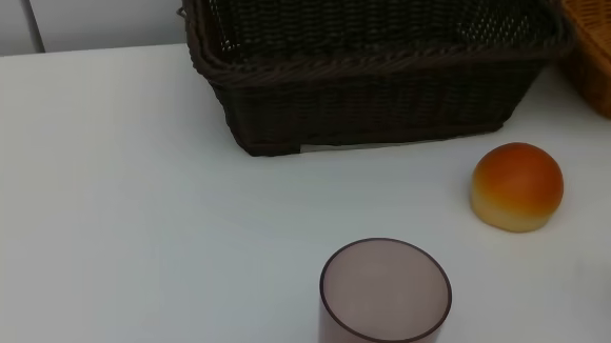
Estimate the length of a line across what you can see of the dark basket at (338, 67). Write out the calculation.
Physical size ~ 25.3 cm
Opposite edges: (199, 72), (538, 72)
Apparent size = 538 - 199 = 339 px
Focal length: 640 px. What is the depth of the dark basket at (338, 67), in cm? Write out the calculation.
Distance = focal length * physical size / apparent size = 640 * 25.3 / 339 = 47.8 cm
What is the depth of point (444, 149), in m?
0.544
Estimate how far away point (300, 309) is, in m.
0.440
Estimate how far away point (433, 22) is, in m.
0.630
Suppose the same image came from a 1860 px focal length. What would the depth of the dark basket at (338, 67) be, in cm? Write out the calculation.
Distance = focal length * physical size / apparent size = 1860 * 25.3 / 339 = 138.8 cm
